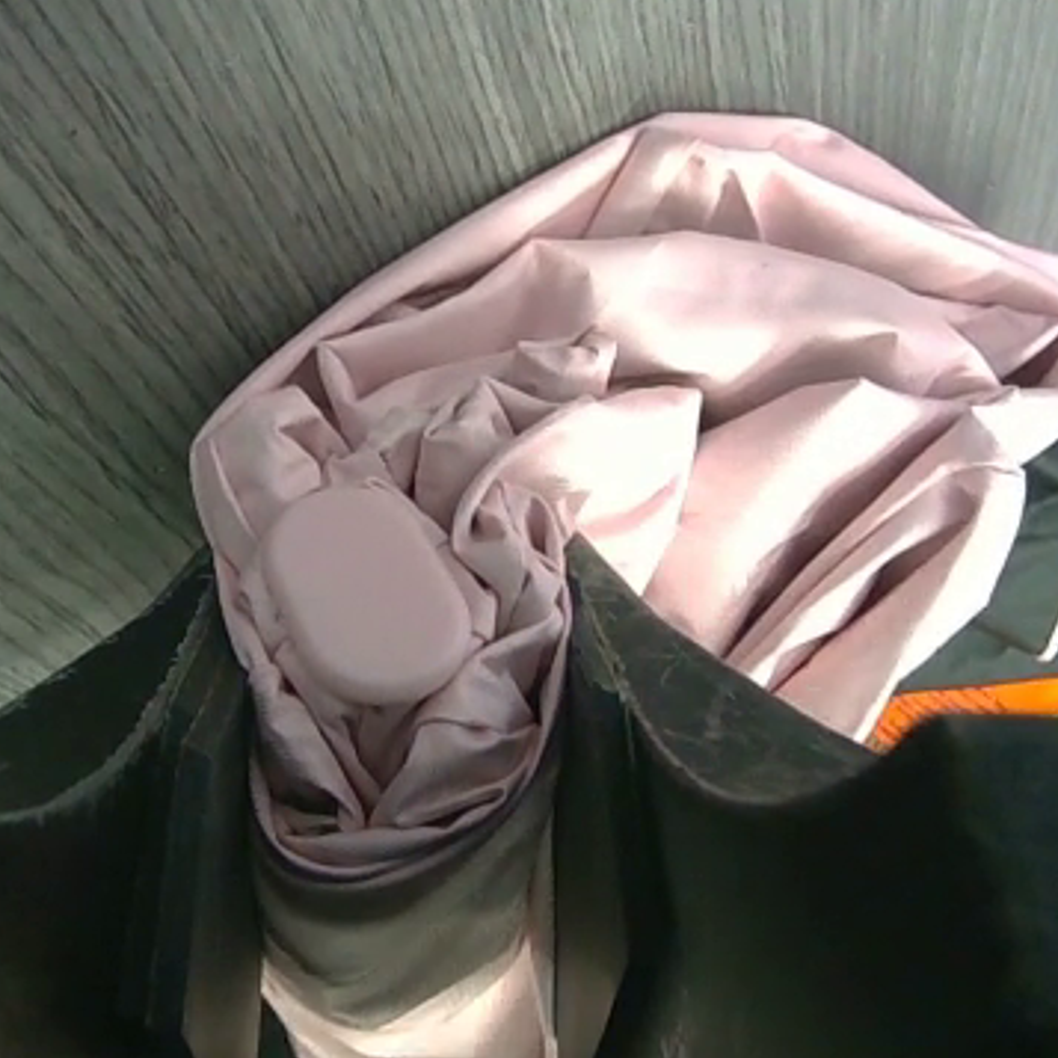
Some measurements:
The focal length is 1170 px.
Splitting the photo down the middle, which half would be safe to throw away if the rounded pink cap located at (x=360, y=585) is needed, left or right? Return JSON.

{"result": "right"}

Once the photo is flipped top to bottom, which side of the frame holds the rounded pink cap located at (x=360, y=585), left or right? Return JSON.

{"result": "left"}

